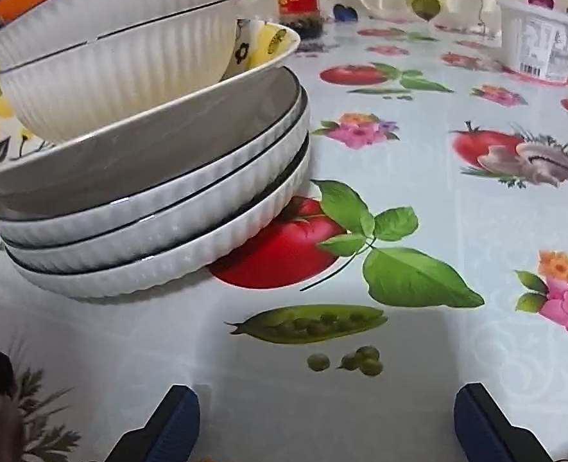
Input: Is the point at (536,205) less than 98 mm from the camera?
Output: no
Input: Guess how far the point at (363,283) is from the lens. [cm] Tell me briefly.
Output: The z-distance from the camera to the point at (363,283) is 15.7 cm.
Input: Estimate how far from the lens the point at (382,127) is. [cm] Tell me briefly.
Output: The camera is separated from the point at (382,127) by 26.8 cm.
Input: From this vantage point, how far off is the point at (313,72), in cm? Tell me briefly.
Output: The z-distance from the camera to the point at (313,72) is 38.8 cm.
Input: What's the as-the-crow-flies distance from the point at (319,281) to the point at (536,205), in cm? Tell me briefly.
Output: The real-world distance between the point at (319,281) and the point at (536,205) is approximately 13.2 cm.
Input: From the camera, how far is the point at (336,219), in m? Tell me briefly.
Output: The point at (336,219) is at a depth of 0.192 m.
